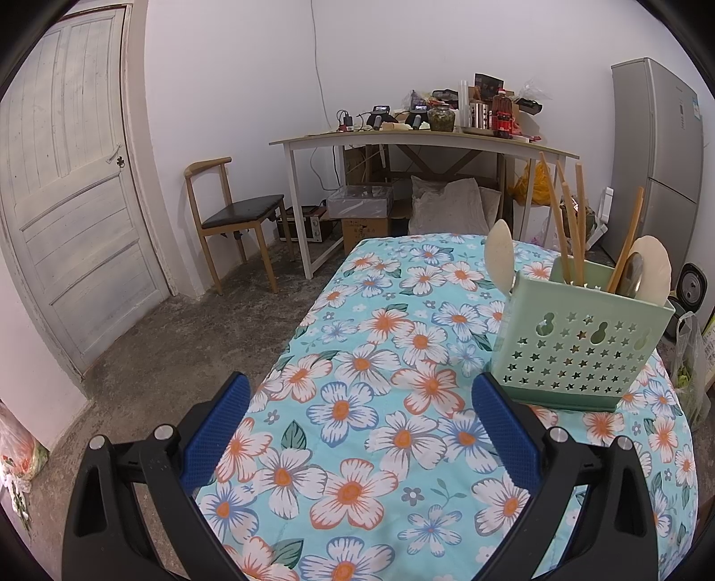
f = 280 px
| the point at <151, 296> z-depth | 125.9 centimeters |
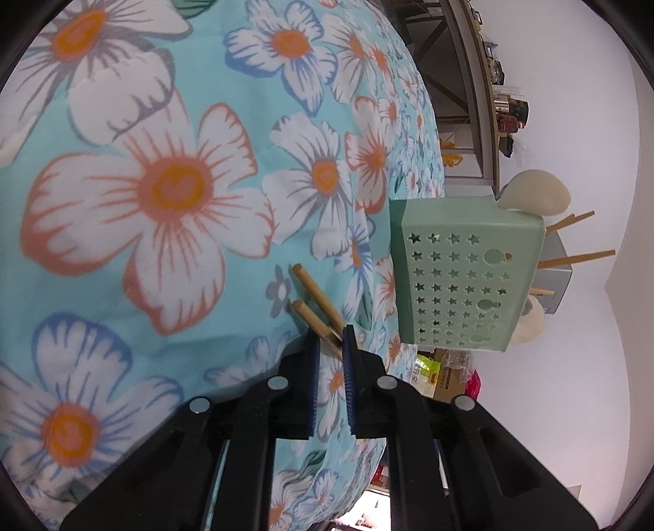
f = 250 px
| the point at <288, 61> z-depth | 7.3 centimeters |
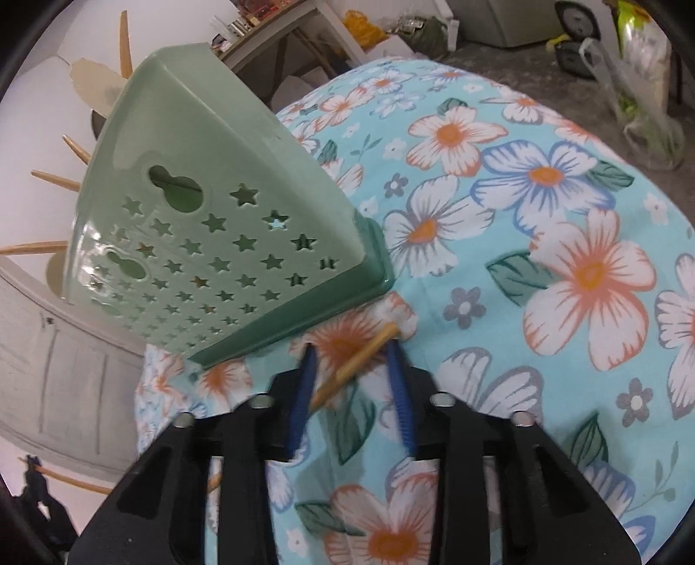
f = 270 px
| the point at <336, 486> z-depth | 9.5 centimeters |
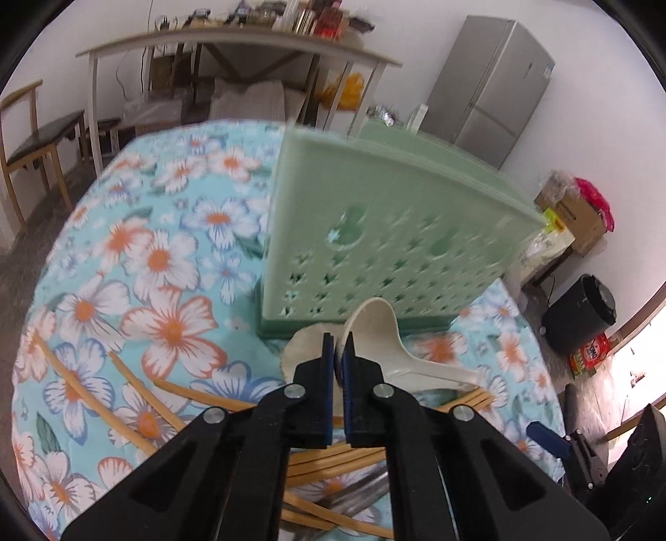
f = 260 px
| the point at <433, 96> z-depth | 160.4 centimeters |
